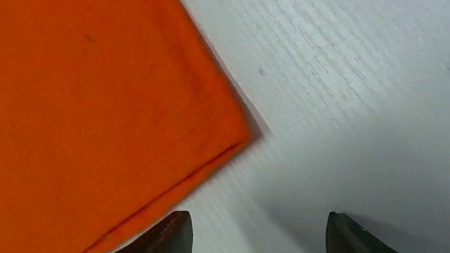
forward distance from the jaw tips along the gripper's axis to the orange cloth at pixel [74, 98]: 0.069 m
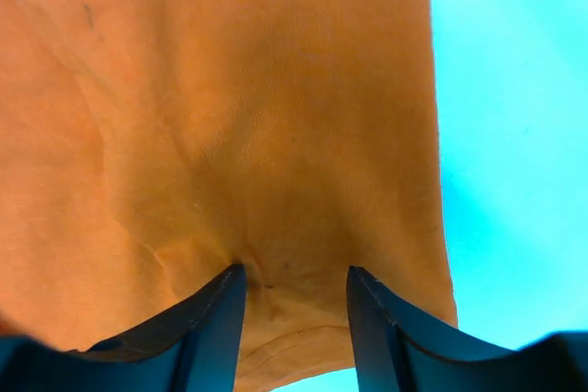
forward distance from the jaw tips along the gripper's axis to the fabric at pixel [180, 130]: 0.017 m
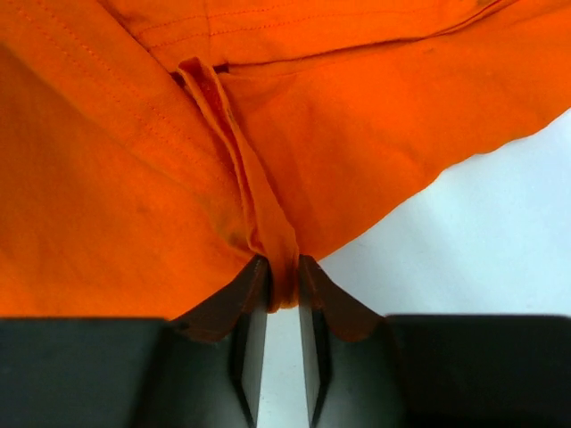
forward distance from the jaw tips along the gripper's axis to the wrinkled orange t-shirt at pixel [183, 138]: 0.038 m
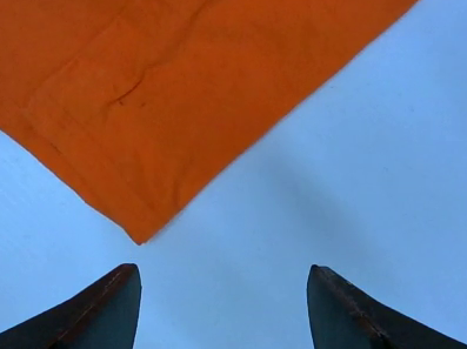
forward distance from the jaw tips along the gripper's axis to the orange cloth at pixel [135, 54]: 0.158 m
